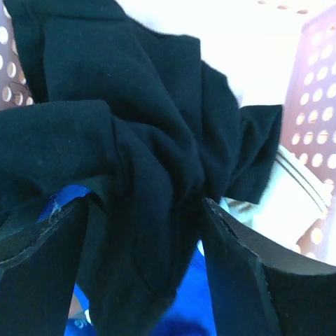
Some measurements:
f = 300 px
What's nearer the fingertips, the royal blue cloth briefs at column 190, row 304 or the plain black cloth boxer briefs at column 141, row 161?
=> the plain black cloth boxer briefs
